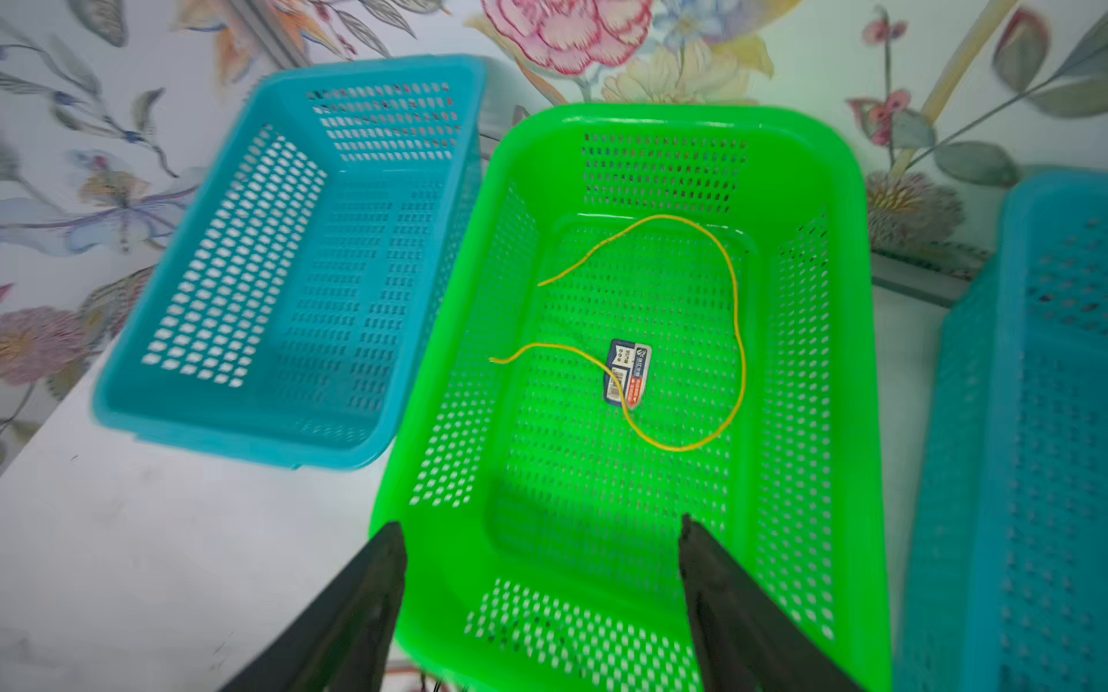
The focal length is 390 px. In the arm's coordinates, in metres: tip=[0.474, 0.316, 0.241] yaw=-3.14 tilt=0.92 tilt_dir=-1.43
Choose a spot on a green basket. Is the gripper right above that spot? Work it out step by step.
Green basket: at (661, 115)
Spot straight below the gripper: (592, 536)
Error right in the image: about 0.072 m
Error up in the image: about 0.281 m
Image right, in the arm's axes = (cos(yaw), sin(yaw)) = (cos(-3.14), sin(-3.14)) = (-1.000, -0.002)
Image up, in the arm's axes = (-sin(yaw), cos(yaw)) = (0.002, -1.000)
Move = error right * image right + error up * image up = 0.072 * (-1.000, -0.002) + 0.281 * (0.002, -1.000) = (-0.071, -0.281) m
New position = tip + move = (0.474, 0.316) + (-0.071, -0.281) = (0.403, 0.035) m
Distance to move = sqrt((-0.071)^2 + (-0.281)^2) = 0.290 m
Lined up (within 0.02 m)? 0.290 >= 0.02, so no
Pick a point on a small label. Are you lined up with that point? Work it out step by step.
Small label: at (628, 375)
Spot straight below the gripper: (592, 536)
Error right in the image: about 0.035 m
Error up in the image: about 0.114 m
Image right, in the arm's axes = (cos(yaw), sin(yaw)) = (cos(-3.14), sin(-3.14)) = (-1.000, -0.002)
Image up, in the arm's axes = (-sin(yaw), cos(yaw)) = (0.002, -1.000)
Move = error right * image right + error up * image up = 0.035 * (-1.000, -0.002) + 0.114 * (0.002, -1.000) = (-0.035, -0.114) m
New position = tip + move = (0.474, 0.316) + (-0.035, -0.114) = (0.439, 0.202) m
Distance to move = sqrt((-0.035)^2 + (-0.114)^2) = 0.119 m
Lined up (within 0.02 m)? 0.119 >= 0.02, so no
